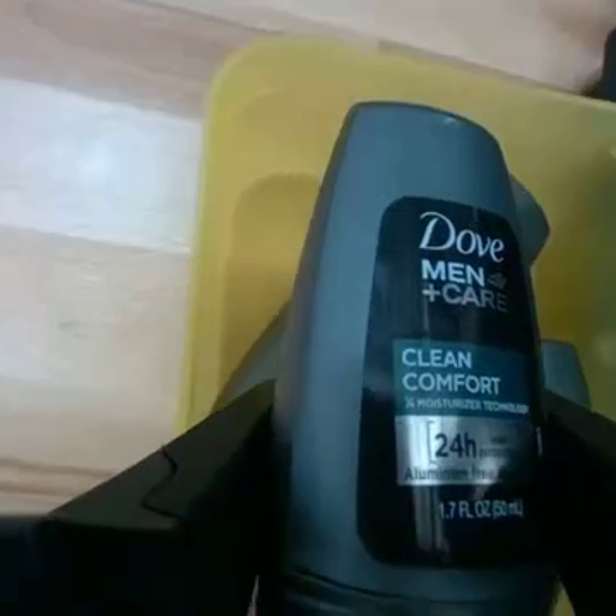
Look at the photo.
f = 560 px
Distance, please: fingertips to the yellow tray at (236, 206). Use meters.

0.097

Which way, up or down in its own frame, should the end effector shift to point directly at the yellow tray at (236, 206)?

up

